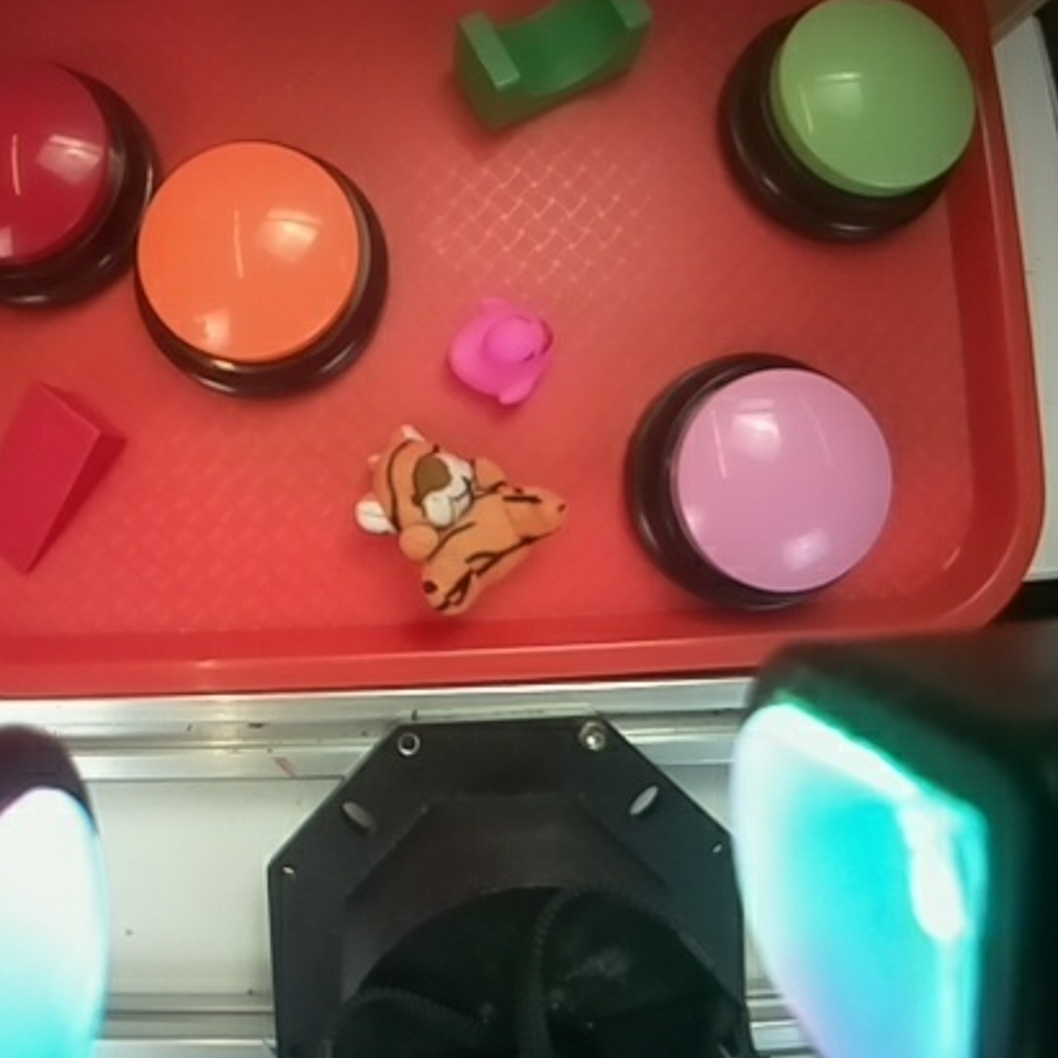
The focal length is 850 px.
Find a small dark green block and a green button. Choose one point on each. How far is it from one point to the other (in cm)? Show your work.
Small dark green block: pixel (552, 45), depth ~ 29.8 cm
Green button: pixel (863, 99), depth ~ 27.6 cm
Difference across the image ~ 10.6 cm
Depth difference = 29.8 - 27.6 = 2.2 cm
Distance = sqrt(difference across the image**2 + depth difference**2) = sqrt(10.6**2 + 2.2**2) = 10.8 cm
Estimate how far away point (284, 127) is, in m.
0.308
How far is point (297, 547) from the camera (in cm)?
29.7
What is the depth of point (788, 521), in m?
0.271
